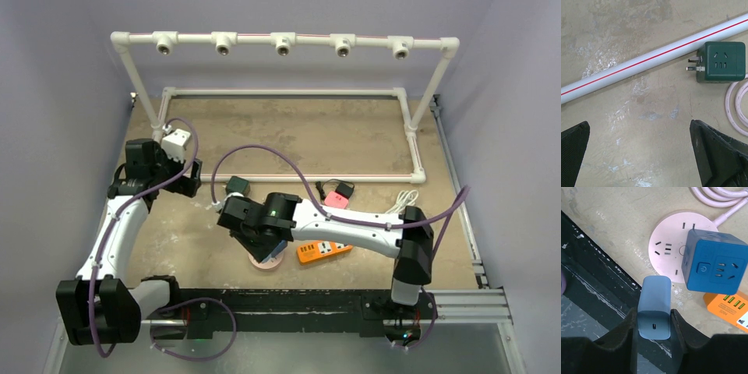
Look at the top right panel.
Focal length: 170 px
[INFO] tool tip to the white pipe near x=639, y=64: 13.7 cm.
[INFO] side shift to align with the green cube adapter near x=720, y=62: Right by 10.6 cm.
[INFO] forward end effector travel left to the green cube adapter near x=720, y=62: 10.8 cm.
